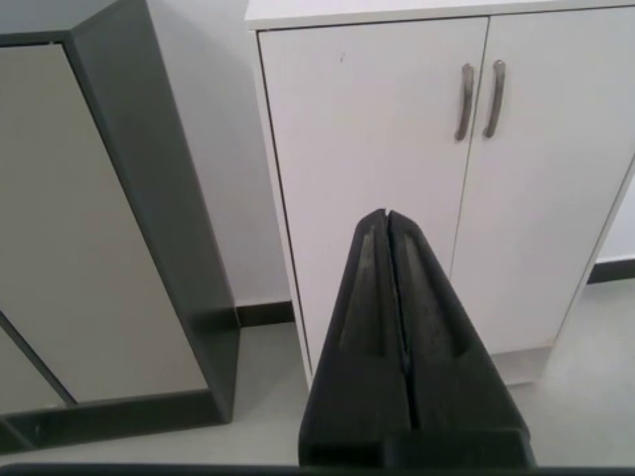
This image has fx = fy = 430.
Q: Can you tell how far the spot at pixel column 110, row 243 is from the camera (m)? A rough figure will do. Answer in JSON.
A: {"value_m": 0.56}
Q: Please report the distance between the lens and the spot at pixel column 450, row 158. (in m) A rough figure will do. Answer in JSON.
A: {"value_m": 0.51}
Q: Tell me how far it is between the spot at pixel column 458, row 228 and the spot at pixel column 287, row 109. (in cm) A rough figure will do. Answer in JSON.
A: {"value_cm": 28}
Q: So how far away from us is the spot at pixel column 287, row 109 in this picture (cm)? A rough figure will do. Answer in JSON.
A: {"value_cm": 46}
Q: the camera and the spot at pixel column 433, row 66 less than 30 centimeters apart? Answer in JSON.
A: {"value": false}
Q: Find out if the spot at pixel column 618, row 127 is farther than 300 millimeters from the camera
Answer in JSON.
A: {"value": true}
